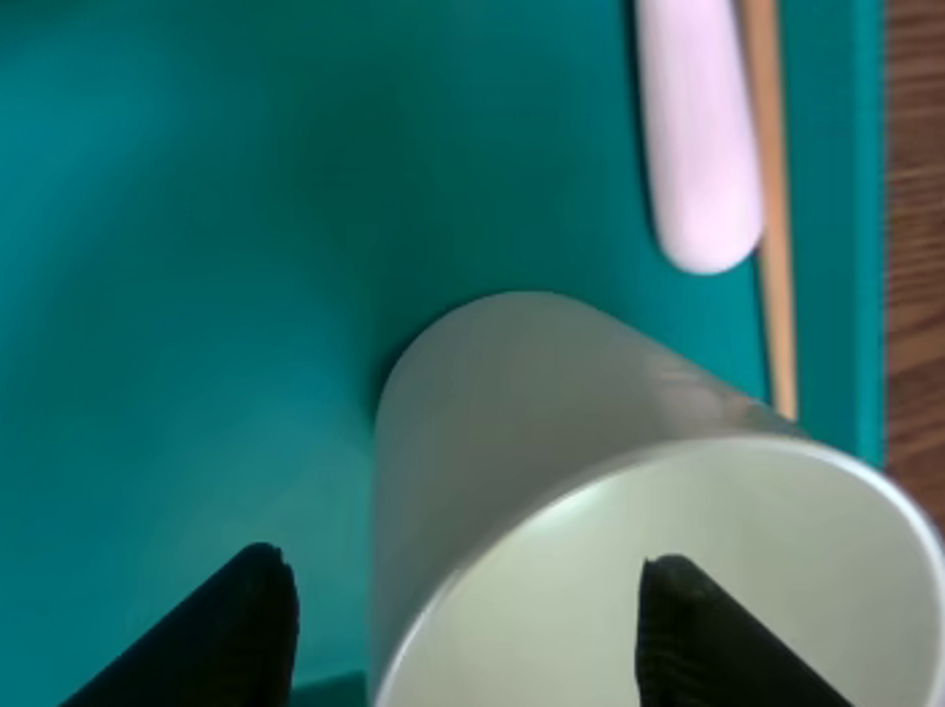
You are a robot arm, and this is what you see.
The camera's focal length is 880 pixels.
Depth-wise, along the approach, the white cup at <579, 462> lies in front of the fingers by 0.9 centimeters.
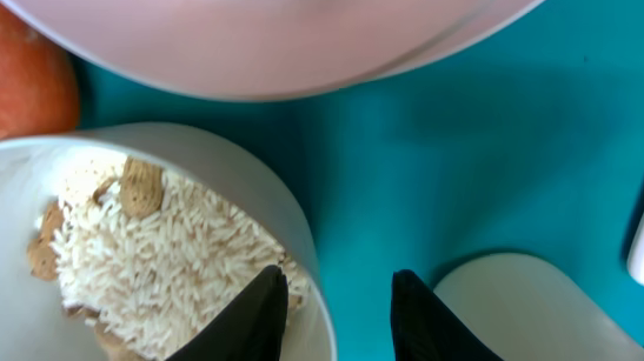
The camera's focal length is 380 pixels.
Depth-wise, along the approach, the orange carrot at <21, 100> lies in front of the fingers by 2.5 centimeters.
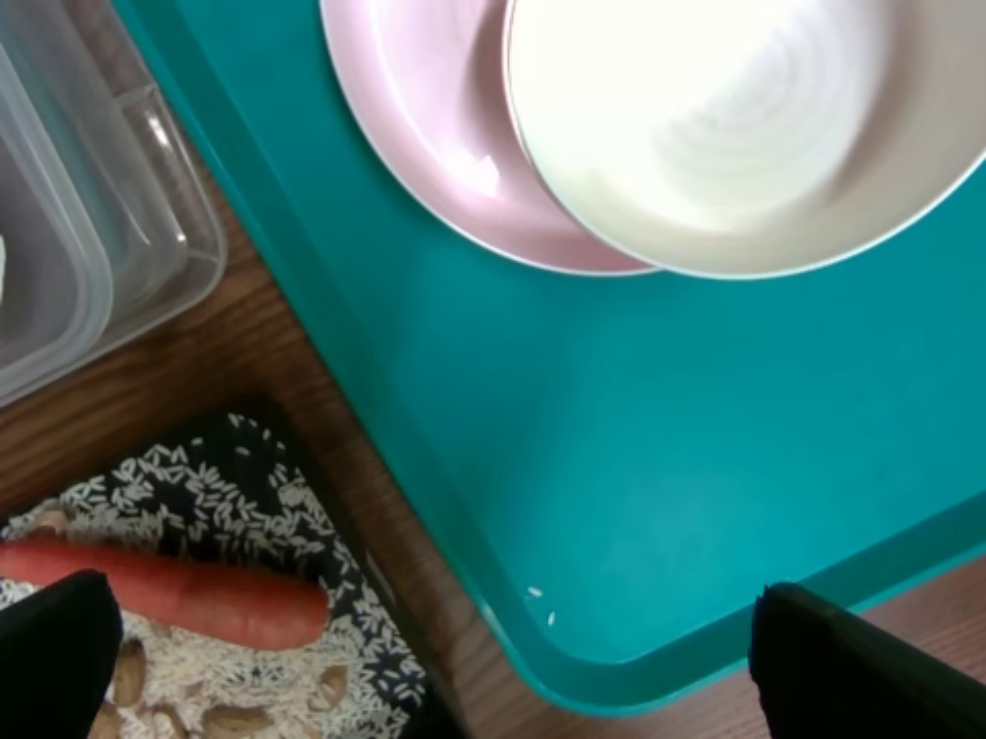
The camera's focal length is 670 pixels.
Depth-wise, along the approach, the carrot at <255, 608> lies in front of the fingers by 11.1 centimeters.
